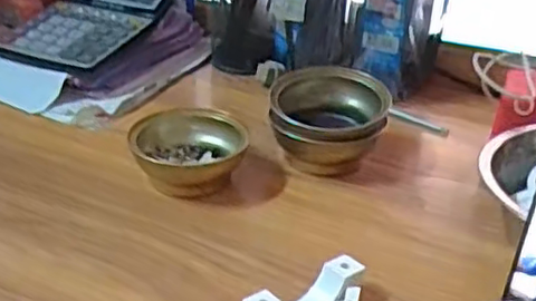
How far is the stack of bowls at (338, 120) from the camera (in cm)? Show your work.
Endpoints: (268, 119), (389, 119)
True span ≈ 10.4 cm
Span in pixels = 389 - 268 = 121 px
Focal length ≈ 690 px
Distance = focal length × true span / span in pixels = 690 × 10.4 / 121 = 59.3 cm
